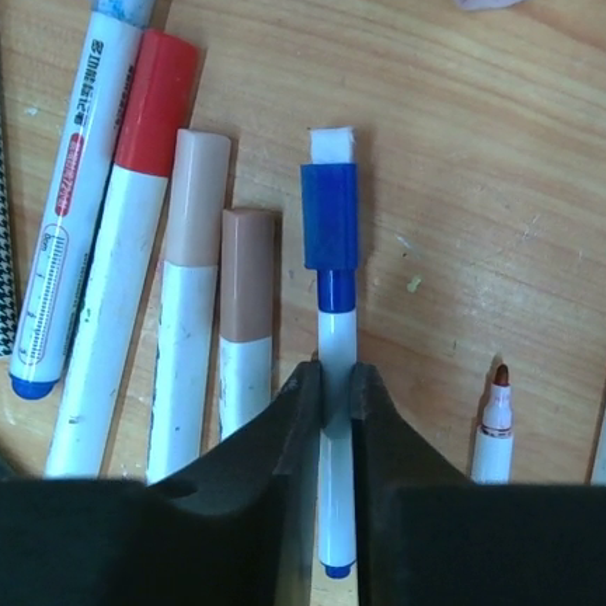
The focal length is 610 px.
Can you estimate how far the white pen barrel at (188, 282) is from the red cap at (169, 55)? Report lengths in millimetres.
Roughly 51 millimetres.
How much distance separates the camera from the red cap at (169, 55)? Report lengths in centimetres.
Roughly 13.3 centimetres.
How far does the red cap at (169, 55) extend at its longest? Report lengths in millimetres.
Roughly 30 millimetres.
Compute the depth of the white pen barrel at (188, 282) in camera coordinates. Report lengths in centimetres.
Roughly 14.0 centimetres.
